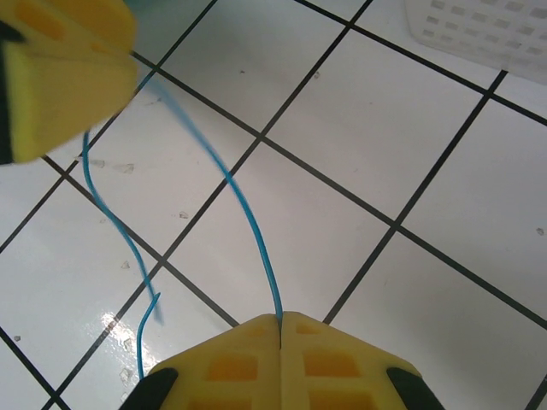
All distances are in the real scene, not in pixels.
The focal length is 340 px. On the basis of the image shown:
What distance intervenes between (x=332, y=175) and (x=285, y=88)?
0.228 feet

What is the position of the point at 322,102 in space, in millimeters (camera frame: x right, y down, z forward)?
(32, -68, 218)

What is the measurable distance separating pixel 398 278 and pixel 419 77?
126 millimetres

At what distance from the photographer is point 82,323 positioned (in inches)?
8.13

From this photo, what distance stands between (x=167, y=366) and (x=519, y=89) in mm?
238

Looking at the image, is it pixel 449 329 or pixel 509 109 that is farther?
pixel 509 109

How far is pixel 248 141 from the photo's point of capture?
22.0cm

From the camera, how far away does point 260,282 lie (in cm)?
19.6

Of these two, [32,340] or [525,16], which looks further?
[32,340]

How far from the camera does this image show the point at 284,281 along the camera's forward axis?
19.4 cm

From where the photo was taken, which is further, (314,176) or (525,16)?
(314,176)

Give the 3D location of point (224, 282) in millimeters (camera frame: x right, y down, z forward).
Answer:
(-29, 44, 199)

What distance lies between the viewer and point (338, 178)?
20.4cm

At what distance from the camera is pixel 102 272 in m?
0.213

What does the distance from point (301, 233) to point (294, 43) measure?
0.133 meters

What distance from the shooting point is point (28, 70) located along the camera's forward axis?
0.072 metres

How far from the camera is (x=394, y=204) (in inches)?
7.68

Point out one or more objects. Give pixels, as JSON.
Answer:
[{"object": "blue cable", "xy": [248, 213]}]
